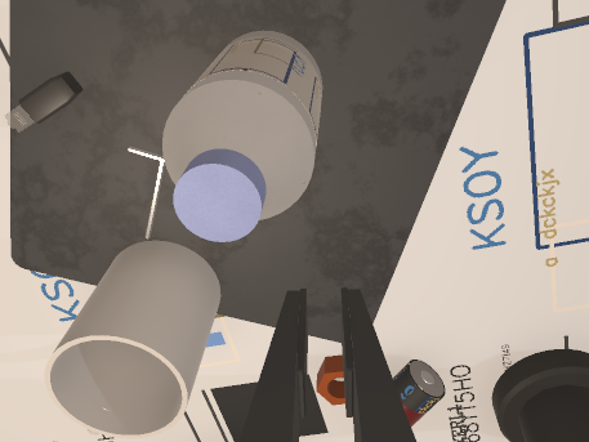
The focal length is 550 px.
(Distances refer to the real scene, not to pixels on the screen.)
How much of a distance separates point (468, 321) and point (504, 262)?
2.07 inches

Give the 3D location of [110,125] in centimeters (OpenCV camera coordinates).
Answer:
(-10.8, -5.6, 33.0)

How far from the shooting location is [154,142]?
1.091 feet

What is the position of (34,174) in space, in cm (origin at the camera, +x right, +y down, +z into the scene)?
(-16.0, -2.9, 35.0)

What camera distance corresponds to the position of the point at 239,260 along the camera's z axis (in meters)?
0.370

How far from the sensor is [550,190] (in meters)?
0.328

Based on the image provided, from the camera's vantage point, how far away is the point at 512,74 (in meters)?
0.296

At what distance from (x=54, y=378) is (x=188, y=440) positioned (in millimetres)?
184

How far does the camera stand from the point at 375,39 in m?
0.293

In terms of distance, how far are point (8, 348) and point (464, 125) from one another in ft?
1.190

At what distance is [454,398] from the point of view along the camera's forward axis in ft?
1.372

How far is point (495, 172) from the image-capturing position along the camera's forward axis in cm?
32.5

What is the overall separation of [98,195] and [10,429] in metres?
0.248

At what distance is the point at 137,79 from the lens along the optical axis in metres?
0.314

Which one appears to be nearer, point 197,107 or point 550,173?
point 197,107

